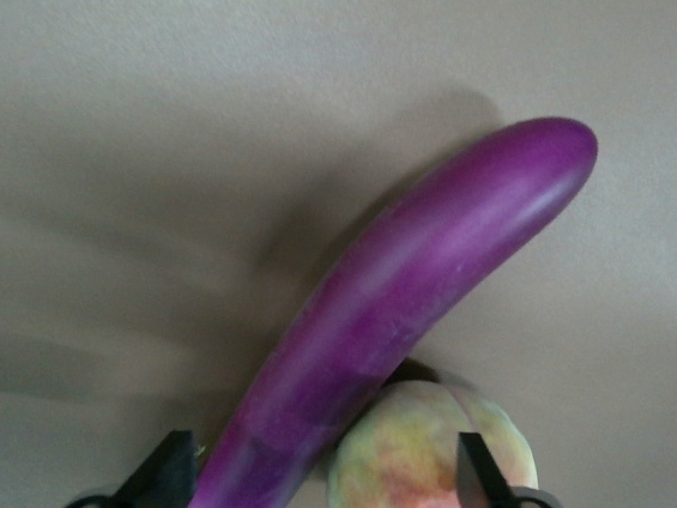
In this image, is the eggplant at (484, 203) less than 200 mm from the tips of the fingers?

yes

